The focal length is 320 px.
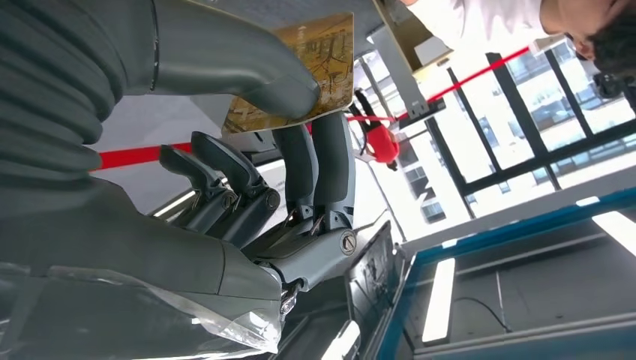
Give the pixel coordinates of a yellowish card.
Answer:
(311, 64)

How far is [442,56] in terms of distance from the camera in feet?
7.46
